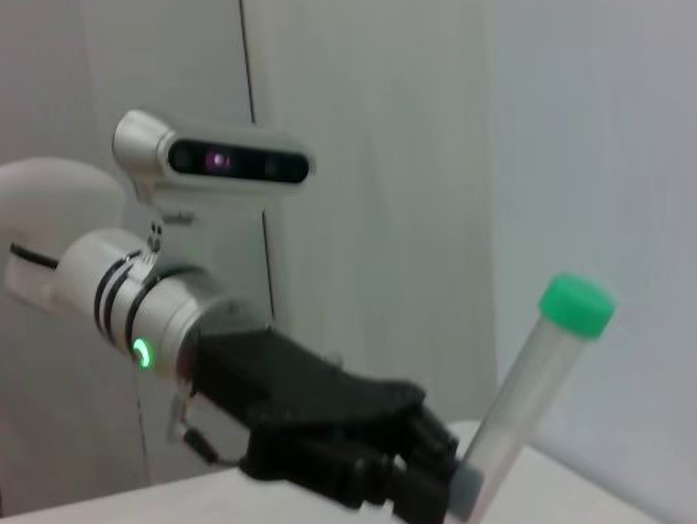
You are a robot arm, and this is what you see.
Find the depth of the spot at (303, 263). -> About 154.8 cm.
which is deeper the spot at (635, 14) or the spot at (300, 323) -> The spot at (300, 323).
Checking: how far is the spot at (509, 336) from my camera right now? -> About 82.5 cm.
Depth estimate for the spot at (567, 222), please. -> About 71.9 cm.
Distance of the spot at (101, 391) from the lens? -> About 162.2 cm.
